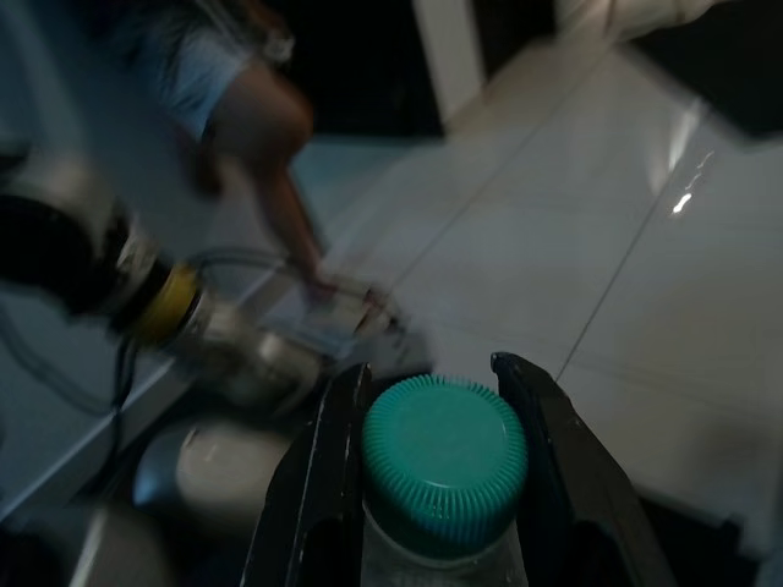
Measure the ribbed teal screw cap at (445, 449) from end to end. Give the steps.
Physical size ≈ 3.0 cm
Edges: (445, 378), (445, 558)
Apparent size = 558 − 378 = 180 px
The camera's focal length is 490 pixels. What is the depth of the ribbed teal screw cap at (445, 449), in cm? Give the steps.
Distance = focal length × physical size / apparent size = 490 × 3.0 / 180 = 8.2 cm
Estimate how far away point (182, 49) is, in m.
0.95
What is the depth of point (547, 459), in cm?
7.3
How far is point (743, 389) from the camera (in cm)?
91.6
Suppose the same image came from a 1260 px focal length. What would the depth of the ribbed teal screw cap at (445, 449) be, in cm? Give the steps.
Distance = focal length × physical size / apparent size = 1260 × 3.0 / 180 = 21.0 cm
